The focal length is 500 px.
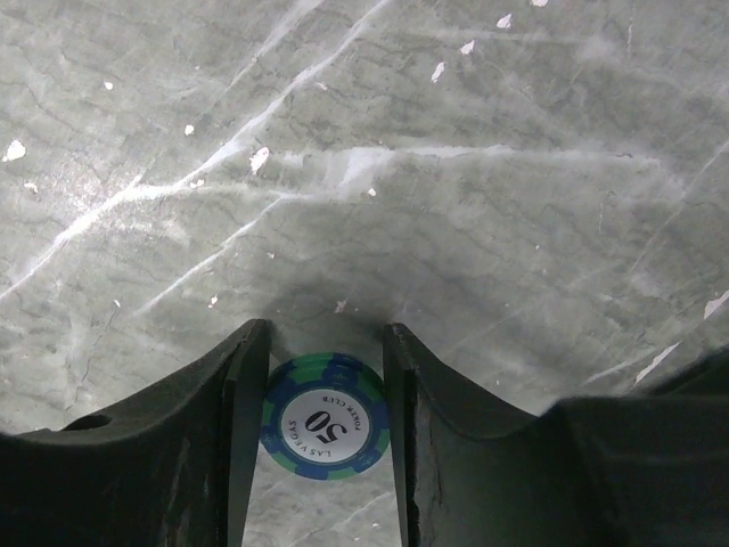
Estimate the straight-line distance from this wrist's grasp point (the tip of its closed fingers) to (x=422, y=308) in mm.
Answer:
30

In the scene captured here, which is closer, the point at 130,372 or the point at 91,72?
the point at 91,72

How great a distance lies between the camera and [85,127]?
12.9cm

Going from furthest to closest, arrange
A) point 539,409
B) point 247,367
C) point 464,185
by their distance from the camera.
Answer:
point 539,409
point 464,185
point 247,367

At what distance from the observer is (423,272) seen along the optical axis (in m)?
0.147

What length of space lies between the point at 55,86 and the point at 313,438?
11.9 cm

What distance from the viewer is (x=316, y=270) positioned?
14.5 centimetres

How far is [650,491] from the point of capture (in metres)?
0.031

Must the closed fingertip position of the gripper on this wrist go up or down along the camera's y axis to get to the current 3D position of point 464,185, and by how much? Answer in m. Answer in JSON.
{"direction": "up", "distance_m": 0.042}

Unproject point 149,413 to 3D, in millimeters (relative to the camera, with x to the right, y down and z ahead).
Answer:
(-34, 22, 77)

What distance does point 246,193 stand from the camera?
0.449 ft

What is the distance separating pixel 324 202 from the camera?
0.138 meters

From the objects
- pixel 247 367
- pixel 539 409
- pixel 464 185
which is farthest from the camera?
pixel 539 409

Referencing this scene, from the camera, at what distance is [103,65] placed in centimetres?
12.4

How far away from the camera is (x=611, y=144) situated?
135 millimetres

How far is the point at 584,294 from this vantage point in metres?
0.150

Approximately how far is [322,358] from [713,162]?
4.76 inches

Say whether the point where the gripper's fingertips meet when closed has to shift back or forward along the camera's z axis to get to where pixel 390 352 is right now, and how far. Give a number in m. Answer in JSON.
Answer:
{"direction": "back", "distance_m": 0.029}

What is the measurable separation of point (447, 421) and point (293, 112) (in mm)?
91

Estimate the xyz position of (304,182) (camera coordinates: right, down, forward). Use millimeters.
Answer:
(-17, -25, 136)

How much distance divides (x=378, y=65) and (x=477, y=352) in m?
0.089

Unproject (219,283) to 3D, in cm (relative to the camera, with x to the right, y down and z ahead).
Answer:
(-4.3, 0.3, 14.6)

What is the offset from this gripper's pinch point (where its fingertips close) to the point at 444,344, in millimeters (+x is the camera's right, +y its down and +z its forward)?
(37, 4, 6)

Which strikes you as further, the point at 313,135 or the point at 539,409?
the point at 539,409

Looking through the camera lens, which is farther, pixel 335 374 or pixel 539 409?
pixel 539 409

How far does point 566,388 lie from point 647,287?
0.040m

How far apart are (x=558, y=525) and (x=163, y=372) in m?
0.145
